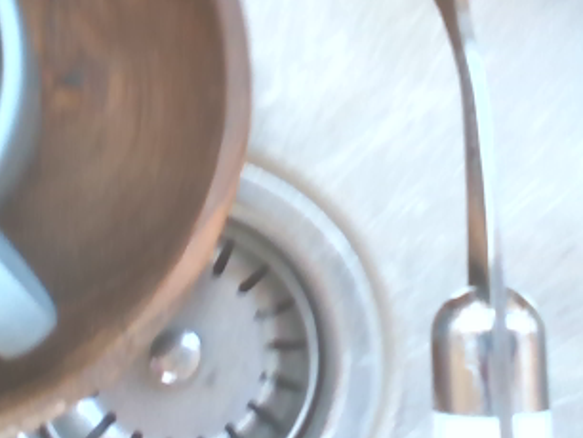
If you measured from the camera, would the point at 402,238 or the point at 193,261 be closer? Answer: the point at 193,261
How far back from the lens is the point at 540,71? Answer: 31.6 centimetres
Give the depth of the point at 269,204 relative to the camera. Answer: 31.2 centimetres
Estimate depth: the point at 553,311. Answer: 31.2 centimetres
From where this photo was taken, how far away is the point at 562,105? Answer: 31.6 centimetres
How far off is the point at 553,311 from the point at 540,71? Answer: 6.5 centimetres
